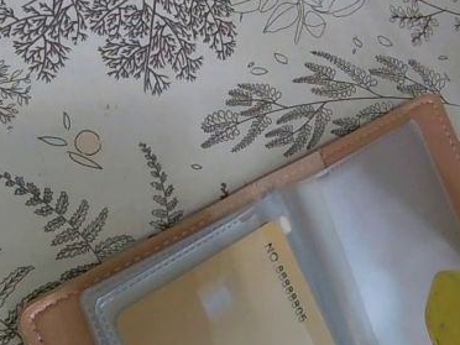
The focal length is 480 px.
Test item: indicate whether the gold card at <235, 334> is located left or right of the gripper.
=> Right!
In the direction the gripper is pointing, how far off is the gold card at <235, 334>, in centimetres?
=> Close to 2.4 cm.
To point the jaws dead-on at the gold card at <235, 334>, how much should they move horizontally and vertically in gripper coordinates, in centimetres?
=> You'd move 1.4 cm to the right and 3.7 cm down.
